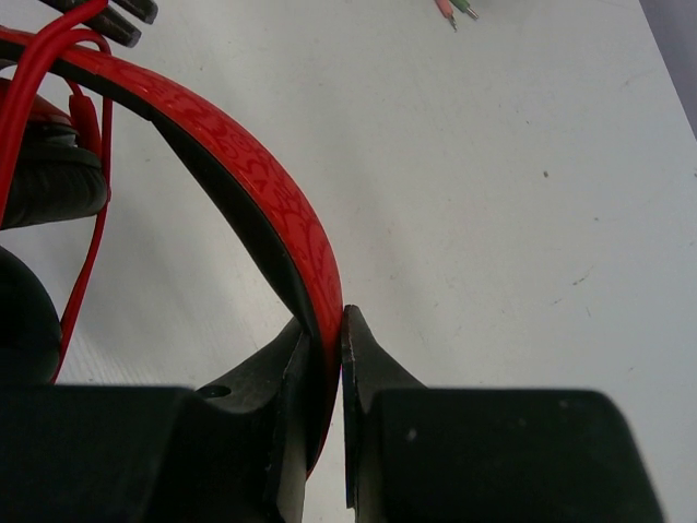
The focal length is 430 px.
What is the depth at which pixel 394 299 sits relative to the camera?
37.2 centimetres

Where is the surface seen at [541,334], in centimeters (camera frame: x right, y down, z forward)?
(18.5, 7.0, 40.7)

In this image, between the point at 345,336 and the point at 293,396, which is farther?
the point at 345,336

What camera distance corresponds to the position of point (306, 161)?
1.202ft

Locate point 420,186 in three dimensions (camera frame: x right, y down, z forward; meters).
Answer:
(0.065, -0.069, 0.392)

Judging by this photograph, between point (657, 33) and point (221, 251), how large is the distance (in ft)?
1.808

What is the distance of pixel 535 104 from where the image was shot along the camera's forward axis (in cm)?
43.7

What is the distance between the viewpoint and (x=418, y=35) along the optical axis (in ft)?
1.345

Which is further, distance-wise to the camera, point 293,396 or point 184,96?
point 184,96

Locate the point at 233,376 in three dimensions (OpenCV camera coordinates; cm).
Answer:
(-2.5, 2.5, 9.2)

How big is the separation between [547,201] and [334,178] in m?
0.219

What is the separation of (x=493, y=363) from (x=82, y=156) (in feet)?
1.173

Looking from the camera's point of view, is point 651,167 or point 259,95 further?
point 651,167

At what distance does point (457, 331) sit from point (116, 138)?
32.4 centimetres

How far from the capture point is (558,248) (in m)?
0.424

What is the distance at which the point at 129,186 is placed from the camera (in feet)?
1.073

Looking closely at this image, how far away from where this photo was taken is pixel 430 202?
1.287ft

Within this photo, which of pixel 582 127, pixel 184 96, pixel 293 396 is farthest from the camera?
pixel 582 127

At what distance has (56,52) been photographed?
0.104 meters

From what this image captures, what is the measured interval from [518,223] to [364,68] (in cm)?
20.6

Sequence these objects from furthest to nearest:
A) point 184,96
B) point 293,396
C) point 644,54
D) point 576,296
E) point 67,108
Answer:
point 644,54 > point 576,296 > point 67,108 > point 184,96 > point 293,396

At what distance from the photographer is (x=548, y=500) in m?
0.029

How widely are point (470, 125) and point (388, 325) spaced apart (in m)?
0.210
